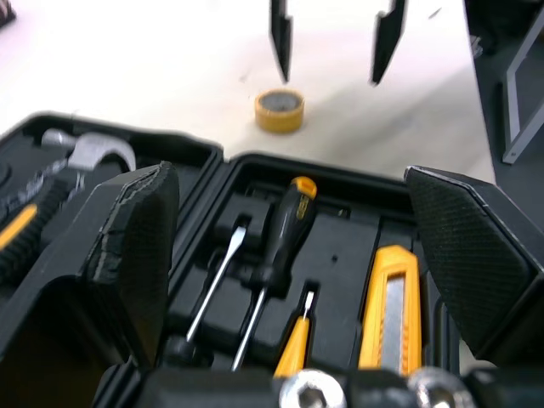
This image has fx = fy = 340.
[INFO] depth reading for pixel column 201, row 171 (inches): 9.2
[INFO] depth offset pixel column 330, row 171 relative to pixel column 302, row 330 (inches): 2.5
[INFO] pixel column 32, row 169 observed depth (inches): 9.9
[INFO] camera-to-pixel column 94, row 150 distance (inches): 10.3
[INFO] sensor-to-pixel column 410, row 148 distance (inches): 11.7
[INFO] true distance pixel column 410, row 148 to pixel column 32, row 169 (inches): 12.2
